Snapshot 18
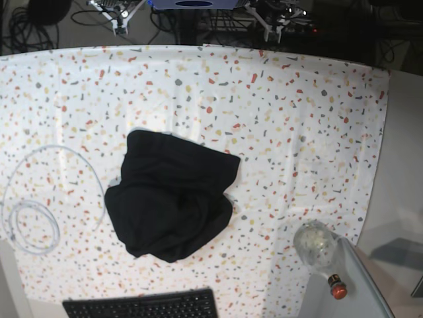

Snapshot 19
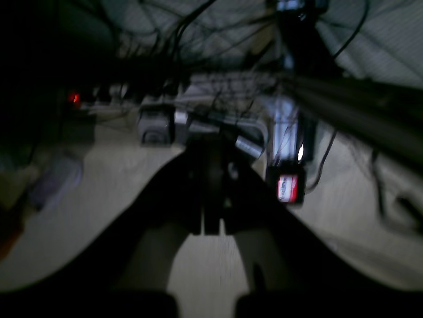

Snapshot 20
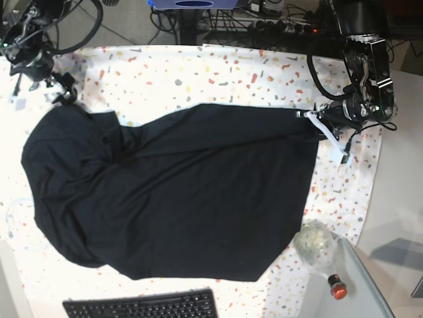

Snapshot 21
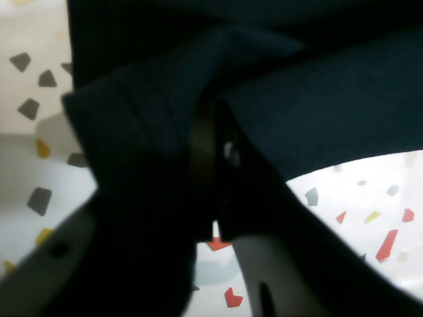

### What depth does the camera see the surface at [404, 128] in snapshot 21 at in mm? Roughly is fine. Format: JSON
{"value_mm": 163}

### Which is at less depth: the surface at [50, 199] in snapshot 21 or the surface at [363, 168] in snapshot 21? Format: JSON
{"value": "surface at [50, 199] in snapshot 21"}

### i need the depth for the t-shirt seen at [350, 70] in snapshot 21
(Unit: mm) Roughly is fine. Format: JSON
{"value_mm": 145}

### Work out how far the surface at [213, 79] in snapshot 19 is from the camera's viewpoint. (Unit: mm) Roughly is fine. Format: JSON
{"value_mm": 553}

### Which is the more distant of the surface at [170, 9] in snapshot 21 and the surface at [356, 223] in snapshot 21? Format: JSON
{"value": "surface at [356, 223] in snapshot 21"}

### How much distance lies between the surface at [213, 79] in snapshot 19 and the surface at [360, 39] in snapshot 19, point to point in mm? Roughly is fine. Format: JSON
{"value_mm": 349}

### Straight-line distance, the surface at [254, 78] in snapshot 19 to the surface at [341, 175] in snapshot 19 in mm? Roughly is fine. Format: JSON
{"value_mm": 380}

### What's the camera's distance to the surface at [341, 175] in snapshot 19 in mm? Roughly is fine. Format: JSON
{"value_mm": 681}

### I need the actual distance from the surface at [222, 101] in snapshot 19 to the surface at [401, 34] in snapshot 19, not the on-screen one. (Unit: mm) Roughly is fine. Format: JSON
{"value_mm": 425}

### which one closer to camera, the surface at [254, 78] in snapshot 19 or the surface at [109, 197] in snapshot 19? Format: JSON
{"value": "surface at [254, 78] in snapshot 19"}

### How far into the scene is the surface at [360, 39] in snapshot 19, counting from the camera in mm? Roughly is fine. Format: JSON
{"value_mm": 548}

